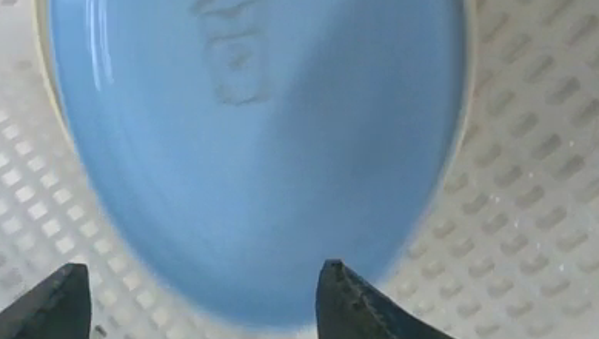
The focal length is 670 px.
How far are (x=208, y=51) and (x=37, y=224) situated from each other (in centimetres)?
11.2

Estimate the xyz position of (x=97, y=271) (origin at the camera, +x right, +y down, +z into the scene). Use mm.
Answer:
(-91, 46, 290)

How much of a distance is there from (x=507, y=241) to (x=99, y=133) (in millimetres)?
176

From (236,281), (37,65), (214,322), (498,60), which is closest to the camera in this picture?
(498,60)

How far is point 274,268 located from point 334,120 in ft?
0.216

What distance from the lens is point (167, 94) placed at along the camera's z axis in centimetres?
27.9

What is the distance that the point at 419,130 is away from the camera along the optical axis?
0.746ft

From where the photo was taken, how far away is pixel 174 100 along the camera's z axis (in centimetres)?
27.8

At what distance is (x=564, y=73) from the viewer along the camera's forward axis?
21.5 centimetres

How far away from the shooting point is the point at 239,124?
10.38 inches

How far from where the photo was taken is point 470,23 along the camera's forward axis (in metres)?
0.218

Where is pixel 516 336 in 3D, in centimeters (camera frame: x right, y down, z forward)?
(7.8, 6.1, 25.3)

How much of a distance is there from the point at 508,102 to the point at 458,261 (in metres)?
0.063

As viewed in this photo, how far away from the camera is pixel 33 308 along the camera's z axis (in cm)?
10.5

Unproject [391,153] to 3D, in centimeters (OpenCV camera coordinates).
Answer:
(3.1, -0.5, 23.5)

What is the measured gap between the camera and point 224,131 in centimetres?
26.9

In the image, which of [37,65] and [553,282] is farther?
[37,65]

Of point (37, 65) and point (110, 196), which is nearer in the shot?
point (110, 196)

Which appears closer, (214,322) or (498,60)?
(498,60)

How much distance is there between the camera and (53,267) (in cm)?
28.2

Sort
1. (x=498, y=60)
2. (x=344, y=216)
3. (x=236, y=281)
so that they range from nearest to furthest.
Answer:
(x=498, y=60) → (x=344, y=216) → (x=236, y=281)

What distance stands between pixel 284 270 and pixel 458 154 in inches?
3.13

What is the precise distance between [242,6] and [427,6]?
70mm
